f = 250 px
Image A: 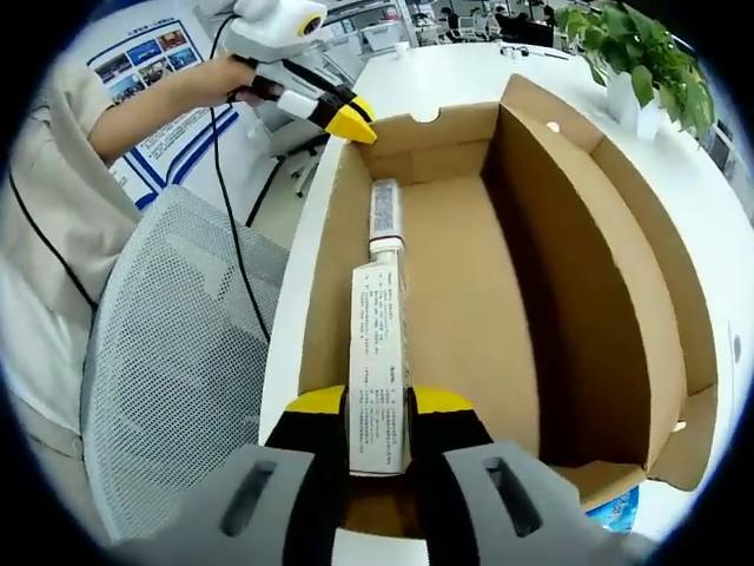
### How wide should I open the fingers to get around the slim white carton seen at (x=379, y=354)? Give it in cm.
Roughly 2.8 cm.

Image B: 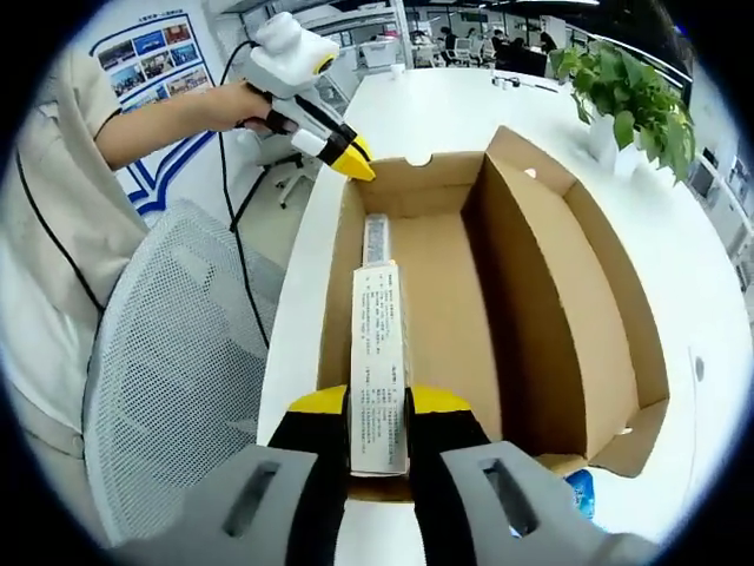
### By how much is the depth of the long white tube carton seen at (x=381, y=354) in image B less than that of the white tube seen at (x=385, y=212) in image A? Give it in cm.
9.8 cm.

